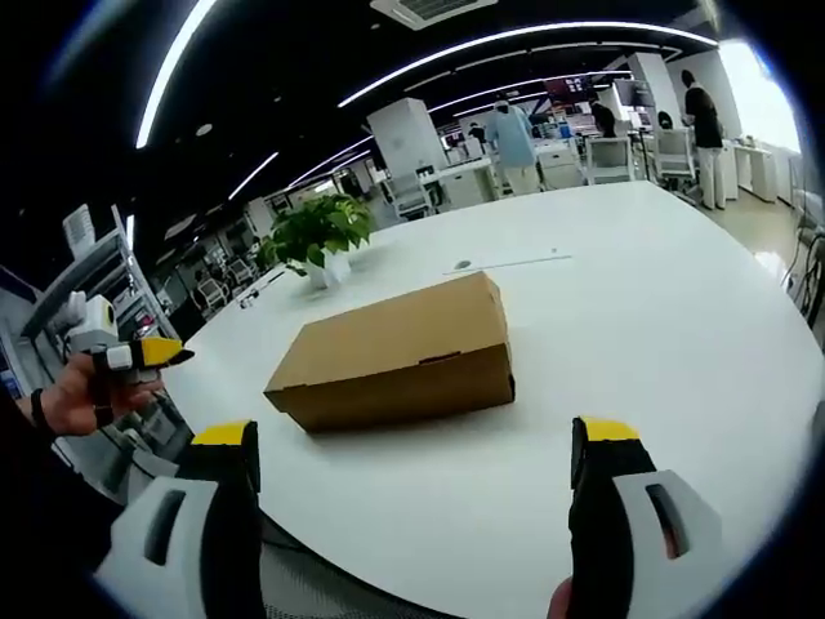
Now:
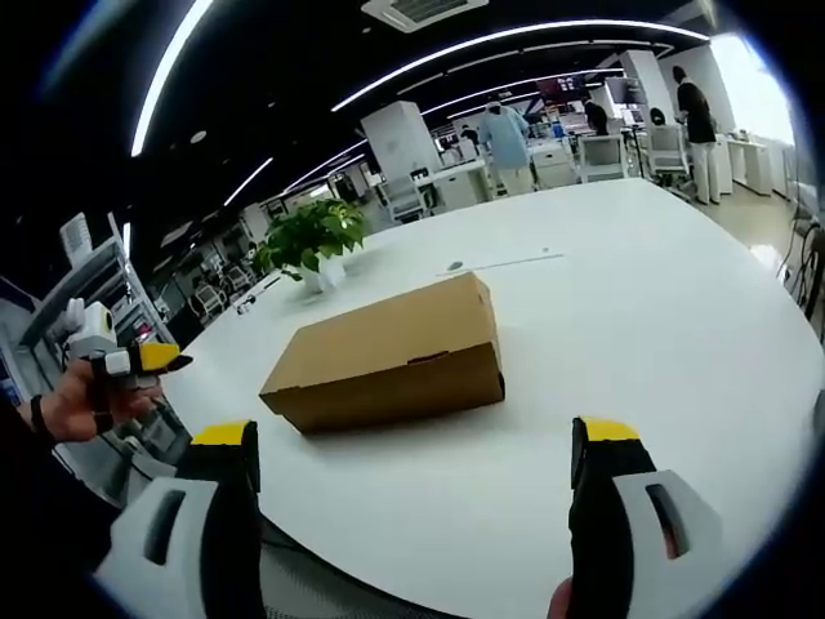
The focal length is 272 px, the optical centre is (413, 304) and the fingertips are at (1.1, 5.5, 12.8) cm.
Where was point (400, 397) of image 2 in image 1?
[408, 397]
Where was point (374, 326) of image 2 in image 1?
[383, 324]
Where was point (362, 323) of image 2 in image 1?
[371, 320]
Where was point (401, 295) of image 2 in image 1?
[410, 294]
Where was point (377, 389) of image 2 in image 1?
[383, 388]
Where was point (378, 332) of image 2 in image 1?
[387, 330]
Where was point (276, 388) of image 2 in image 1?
[282, 386]
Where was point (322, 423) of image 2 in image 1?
[325, 422]
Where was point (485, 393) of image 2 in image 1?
[495, 395]
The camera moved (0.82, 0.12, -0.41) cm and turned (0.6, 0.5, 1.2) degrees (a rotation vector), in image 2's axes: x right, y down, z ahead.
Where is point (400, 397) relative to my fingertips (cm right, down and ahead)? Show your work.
Same point in image 1: (408, 397)
Lens distortion: small
Corrected for the turn = (408, 397) rotated by (-0.6, -0.5, -1.2) degrees = (408, 400)
Shift in x = 408 - 400 = 8 px, too small to triangulate
Depth ≈ 27.8 cm
Right of the camera ≈ -1.4 cm
Down from the camera ≈ 9.9 cm
From the fingertips = (right, down, depth) - fingertips = (-1.4, 9.9, 27.8) - (1.1, 5.5, 12.8) = (-2.5, 4.4, 15.0) cm
If I closed now, would that point be between the fingertips? no
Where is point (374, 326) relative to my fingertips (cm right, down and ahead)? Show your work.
Same point in image 1: (383, 324)
Lens distortion: small
Corrected for the turn = (383, 324) rotated by (-0.6, -0.5, -1.2) degrees = (381, 328)
Shift in x = 381 - 374 = 7 px, too small to triangulate
Depth ≈ 33.4 cm
Right of the camera = (x - centre x) · depth / focal length = (374 - 413) · 33.4 / 272 = -4.8 cm
Down from the camera = (y - centre y) · depth / focal length = (326 - 304) · 33.4 / 272 = 2.7 cm
From the fingertips = (right, down, depth) - fingertips = (-4.8, 2.7, 33.4) - (1.1, 5.5, 12.8) = (-5.9, -2.8, 20.6) cm
If I closed now, would that point be between the fingertips? no
